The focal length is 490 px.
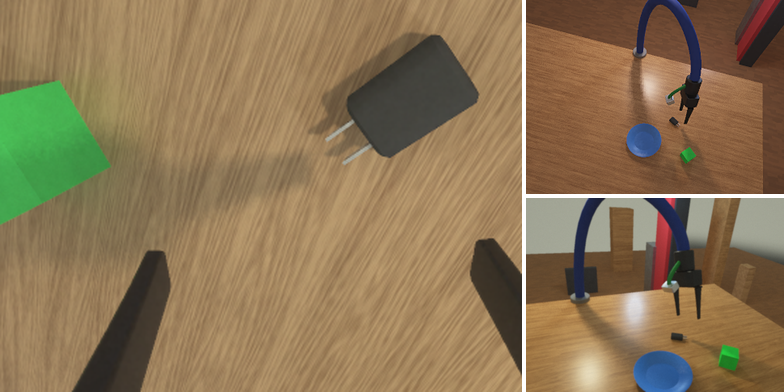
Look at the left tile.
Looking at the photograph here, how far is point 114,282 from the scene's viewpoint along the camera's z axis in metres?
0.312

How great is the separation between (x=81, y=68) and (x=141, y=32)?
4.3cm

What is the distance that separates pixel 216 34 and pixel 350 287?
0.140m

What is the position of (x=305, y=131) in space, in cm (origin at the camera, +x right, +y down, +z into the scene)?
(2.1, -3.0, 22.7)

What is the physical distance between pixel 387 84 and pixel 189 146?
4.28 inches

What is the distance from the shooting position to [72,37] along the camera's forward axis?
25.3cm

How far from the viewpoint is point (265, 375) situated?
0.298 metres

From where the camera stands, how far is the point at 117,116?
261 millimetres

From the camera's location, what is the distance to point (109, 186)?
28.3 centimetres

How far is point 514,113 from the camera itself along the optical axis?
191mm

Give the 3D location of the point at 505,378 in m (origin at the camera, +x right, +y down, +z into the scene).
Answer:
(0.125, 0.093, 0.239)

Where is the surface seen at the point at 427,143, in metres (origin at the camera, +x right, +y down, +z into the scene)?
(0.072, -0.023, 0.208)

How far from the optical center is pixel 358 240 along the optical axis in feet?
0.783

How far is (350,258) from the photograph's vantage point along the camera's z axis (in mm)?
244

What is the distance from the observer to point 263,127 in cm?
23.4
